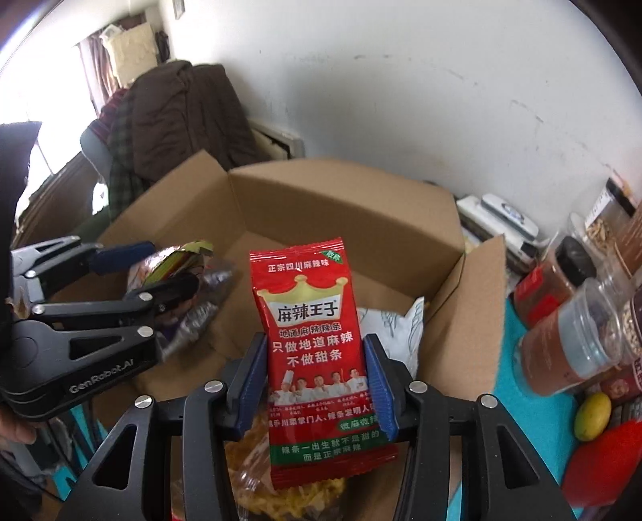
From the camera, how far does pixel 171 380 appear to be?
0.616 feet

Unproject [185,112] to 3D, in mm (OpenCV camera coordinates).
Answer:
(-341, -419, 476)

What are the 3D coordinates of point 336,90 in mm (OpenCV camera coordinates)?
(43, -407, 440)

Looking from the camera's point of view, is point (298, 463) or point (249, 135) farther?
point (249, 135)

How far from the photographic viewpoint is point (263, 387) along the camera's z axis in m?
0.097

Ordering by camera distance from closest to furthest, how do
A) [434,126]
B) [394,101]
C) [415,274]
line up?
[415,274]
[434,126]
[394,101]

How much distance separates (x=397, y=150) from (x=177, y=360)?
1.585 feet

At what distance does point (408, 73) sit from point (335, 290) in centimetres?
40.0

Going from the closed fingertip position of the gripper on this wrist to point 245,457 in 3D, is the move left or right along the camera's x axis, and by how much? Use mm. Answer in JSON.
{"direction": "left", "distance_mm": 42}

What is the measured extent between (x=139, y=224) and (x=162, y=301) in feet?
0.328

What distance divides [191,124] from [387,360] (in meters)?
0.687

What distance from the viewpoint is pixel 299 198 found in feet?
0.693

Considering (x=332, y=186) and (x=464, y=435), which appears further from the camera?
(x=332, y=186)

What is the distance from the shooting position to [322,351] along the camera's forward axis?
113 mm

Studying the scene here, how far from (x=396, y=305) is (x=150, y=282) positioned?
207 millimetres

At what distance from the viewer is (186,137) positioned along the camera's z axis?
1.654 ft

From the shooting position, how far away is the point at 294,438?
8.8cm

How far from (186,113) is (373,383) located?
703 millimetres

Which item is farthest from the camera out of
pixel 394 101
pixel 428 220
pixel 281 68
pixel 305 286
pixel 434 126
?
pixel 281 68

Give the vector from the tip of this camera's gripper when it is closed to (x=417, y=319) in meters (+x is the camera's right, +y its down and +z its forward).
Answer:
(0.058, -0.010, 0.006)

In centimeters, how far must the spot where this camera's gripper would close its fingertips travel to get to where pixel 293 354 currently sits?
2.1

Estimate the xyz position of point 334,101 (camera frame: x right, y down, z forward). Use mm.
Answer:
(40, -393, 465)

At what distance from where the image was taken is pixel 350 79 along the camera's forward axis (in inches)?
15.26

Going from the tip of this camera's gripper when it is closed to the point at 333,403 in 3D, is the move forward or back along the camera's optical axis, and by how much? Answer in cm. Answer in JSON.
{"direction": "back", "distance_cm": 3.2}

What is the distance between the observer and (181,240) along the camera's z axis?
209 millimetres

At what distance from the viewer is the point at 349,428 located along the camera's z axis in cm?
9.0
